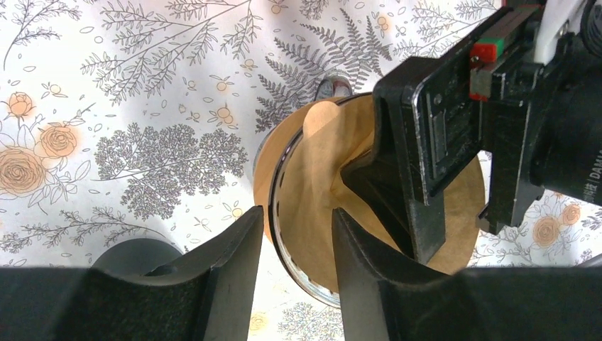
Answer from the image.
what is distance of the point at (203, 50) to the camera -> Around 27.5 centimetres.
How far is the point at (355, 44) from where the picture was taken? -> 30.1 centimetres or so.
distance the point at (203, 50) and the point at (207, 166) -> Roughly 10.5 centimetres.
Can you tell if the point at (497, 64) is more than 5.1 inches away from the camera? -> no
